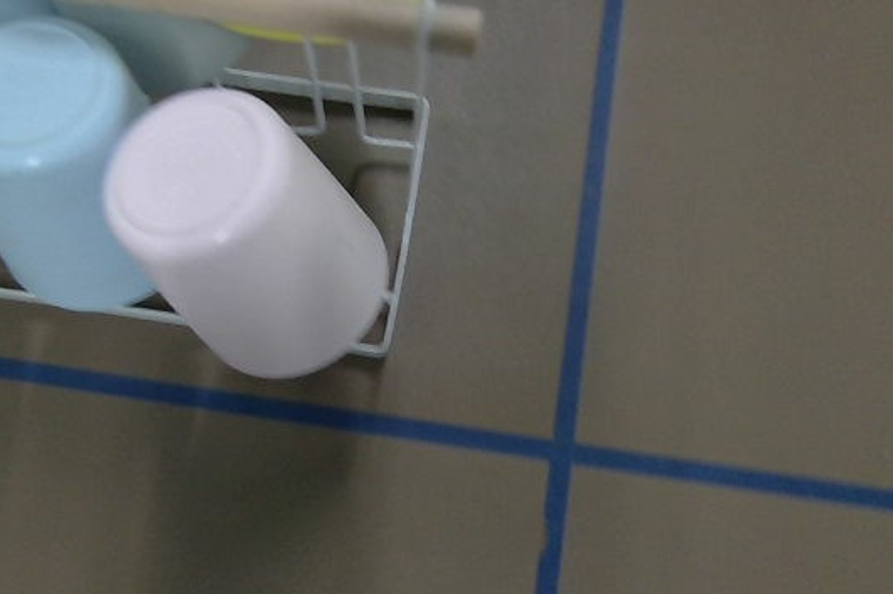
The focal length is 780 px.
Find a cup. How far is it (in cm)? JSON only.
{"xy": [251, 239], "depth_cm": 21.8}
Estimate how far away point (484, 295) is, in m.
0.376
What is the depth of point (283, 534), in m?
0.353
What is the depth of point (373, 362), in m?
0.369
